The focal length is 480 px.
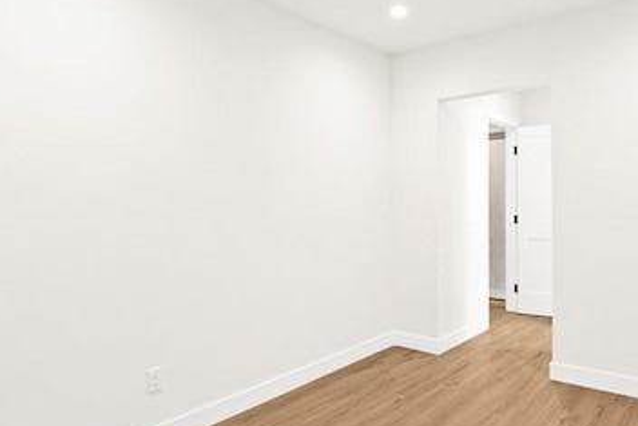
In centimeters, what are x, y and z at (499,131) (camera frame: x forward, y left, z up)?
(633, -249, 112)

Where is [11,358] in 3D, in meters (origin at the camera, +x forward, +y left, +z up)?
(2.32, 1.32, -0.63)

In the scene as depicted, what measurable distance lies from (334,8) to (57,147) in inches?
78.8

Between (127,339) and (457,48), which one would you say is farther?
(457,48)

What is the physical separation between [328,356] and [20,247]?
88.6 inches

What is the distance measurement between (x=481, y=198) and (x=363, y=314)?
171 centimetres

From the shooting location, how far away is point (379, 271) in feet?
14.1

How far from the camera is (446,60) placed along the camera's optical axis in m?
4.00

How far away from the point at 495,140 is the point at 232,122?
14.6 feet

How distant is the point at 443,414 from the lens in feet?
9.80

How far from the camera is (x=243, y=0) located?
3.23 meters

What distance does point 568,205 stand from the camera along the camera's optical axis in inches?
129

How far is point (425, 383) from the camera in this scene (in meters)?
3.50

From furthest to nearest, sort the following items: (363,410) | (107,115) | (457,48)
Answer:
(457,48), (363,410), (107,115)

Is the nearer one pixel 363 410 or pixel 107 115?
pixel 107 115

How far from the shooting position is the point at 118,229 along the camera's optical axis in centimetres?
266

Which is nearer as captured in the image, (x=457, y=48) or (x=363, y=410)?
(x=363, y=410)

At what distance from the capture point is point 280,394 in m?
3.44

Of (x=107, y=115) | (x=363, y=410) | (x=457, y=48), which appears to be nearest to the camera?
(x=107, y=115)

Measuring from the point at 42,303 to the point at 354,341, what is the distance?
2.36 meters

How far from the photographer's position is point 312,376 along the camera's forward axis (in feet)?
12.0

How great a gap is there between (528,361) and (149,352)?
2862 mm

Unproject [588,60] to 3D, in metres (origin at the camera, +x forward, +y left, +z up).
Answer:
(3.18, -1.91, 1.07)
